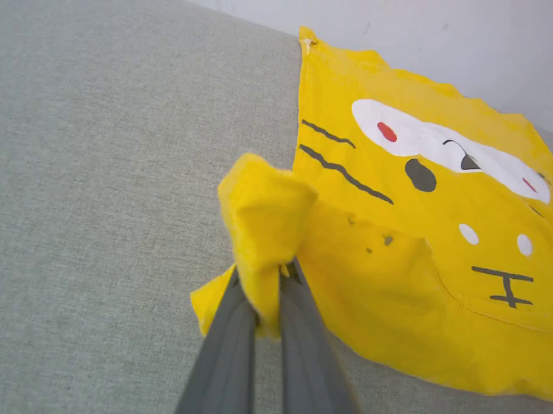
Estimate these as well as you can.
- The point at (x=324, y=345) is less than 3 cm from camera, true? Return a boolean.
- False
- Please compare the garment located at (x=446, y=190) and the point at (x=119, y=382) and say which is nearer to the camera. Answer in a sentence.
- Weighing the garment located at (x=446, y=190) against the point at (x=119, y=382) for camera distance, the nearer is the point at (x=119, y=382).
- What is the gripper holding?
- It is holding a bunched-up part of the yellow fabric.
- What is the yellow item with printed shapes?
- A piece of fabric
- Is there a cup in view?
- No, there is no cup in view.
